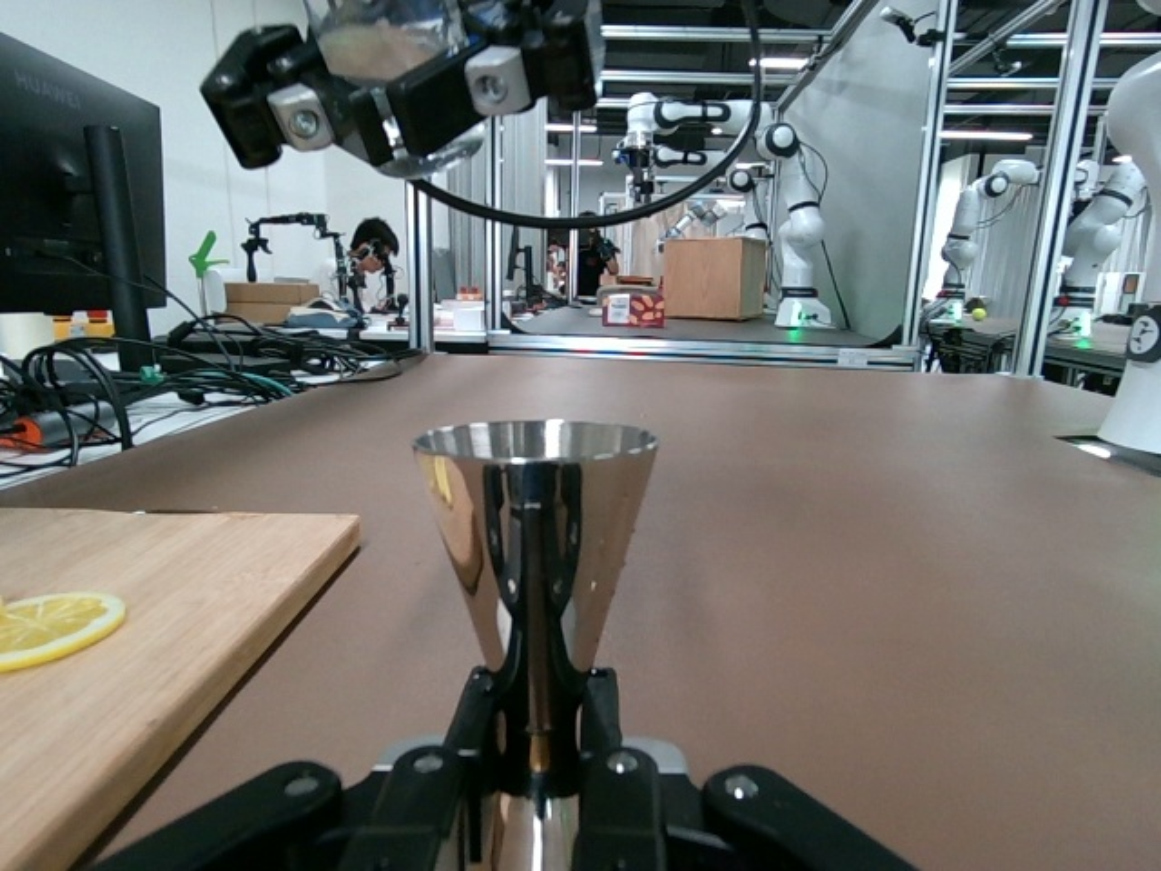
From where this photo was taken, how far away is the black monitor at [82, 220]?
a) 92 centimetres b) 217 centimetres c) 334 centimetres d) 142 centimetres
a
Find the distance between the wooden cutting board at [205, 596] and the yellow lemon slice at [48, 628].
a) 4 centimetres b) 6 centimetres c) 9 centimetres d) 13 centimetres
b
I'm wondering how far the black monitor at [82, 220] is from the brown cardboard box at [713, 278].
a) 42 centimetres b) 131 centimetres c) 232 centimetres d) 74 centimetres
c
